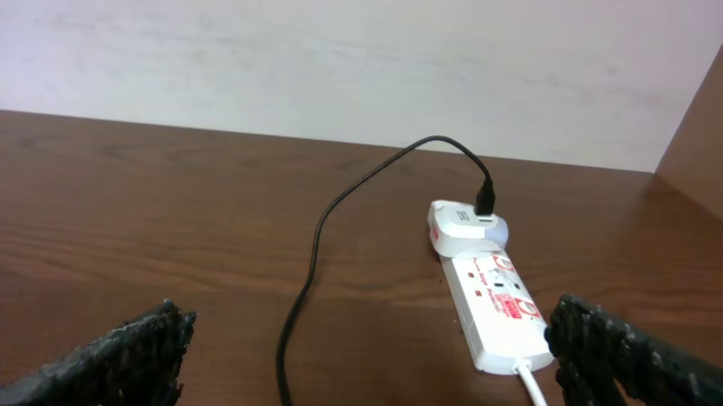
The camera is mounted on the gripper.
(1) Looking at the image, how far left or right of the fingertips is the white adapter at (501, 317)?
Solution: Taken left-right from the claw, the white adapter at (501, 317) is located 0.112 m right.
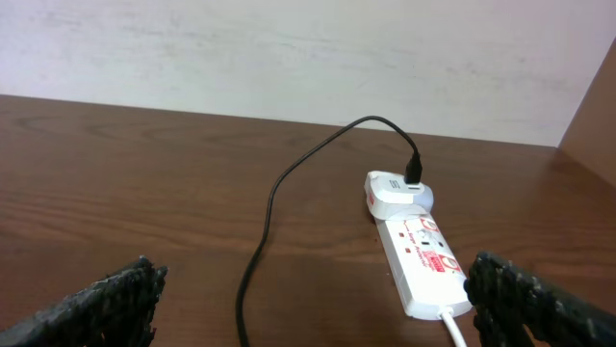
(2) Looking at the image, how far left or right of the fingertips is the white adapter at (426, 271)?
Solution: Taken left-right from the claw, the white adapter at (426, 271) is located 0.112 m right.
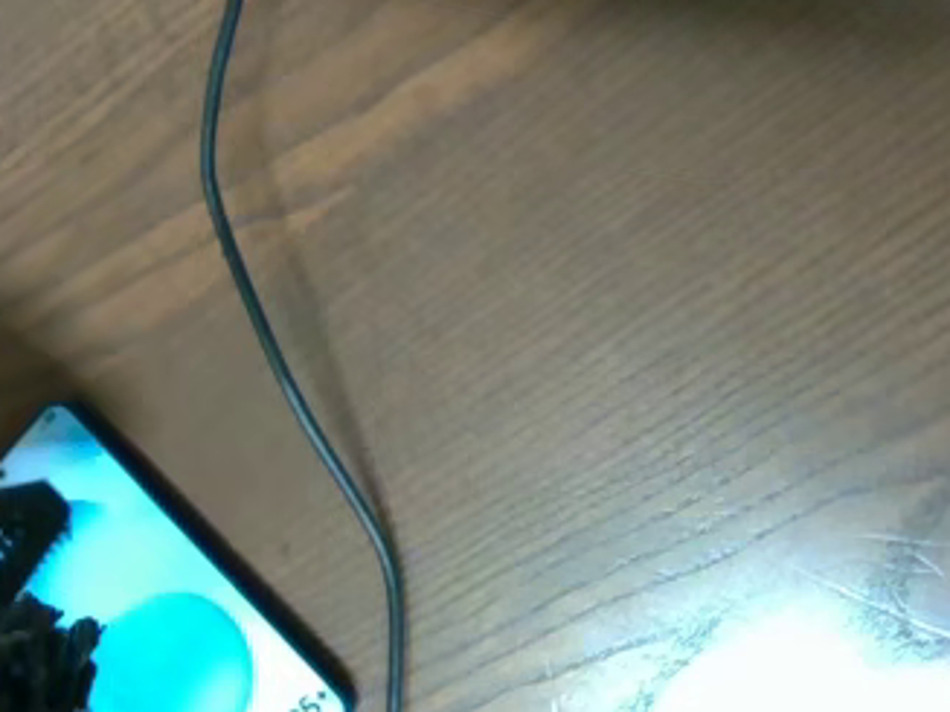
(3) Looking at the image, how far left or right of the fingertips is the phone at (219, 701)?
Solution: Taken left-right from the claw, the phone is located 0.100 m left.
